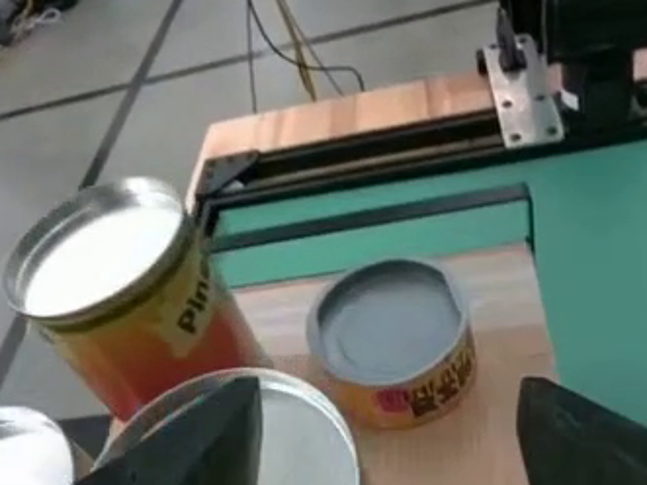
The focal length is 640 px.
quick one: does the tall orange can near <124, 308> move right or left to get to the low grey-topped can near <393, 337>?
Right

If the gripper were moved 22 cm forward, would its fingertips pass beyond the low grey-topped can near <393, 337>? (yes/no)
Yes

